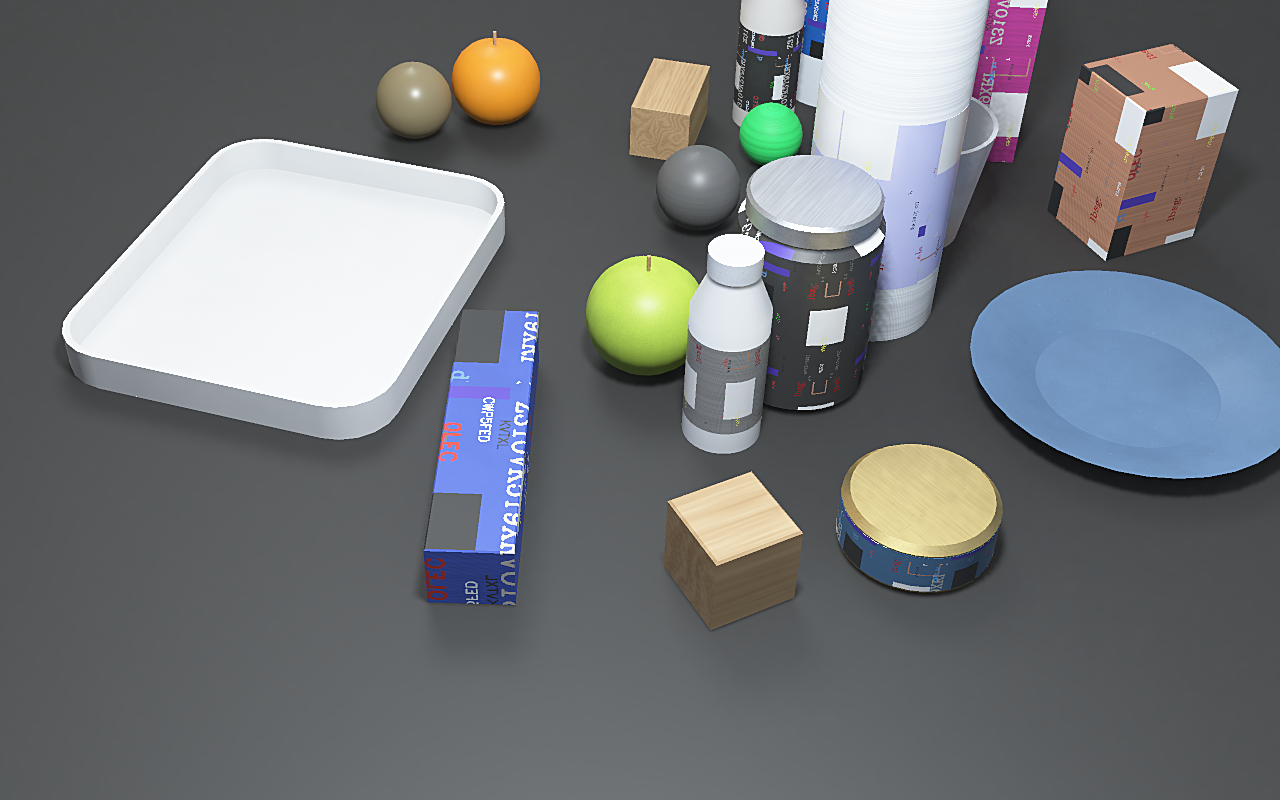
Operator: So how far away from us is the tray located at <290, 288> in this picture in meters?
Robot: Depth: 1.013 m.
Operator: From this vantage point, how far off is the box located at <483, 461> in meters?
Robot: 0.844 m, roughly.
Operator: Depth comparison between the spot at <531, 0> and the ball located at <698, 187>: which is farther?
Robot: The spot at <531, 0> is deeper.
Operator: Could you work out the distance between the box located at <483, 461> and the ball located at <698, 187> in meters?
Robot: Somewhere around 0.287 m.
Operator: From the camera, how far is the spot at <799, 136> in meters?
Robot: The depth is 1.124 m.
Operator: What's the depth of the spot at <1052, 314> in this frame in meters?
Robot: About 1.006 m from the camera.
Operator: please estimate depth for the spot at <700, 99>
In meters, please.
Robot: Depth: 1.153 m.
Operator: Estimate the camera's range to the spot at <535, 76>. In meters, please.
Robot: That's 1.152 m.
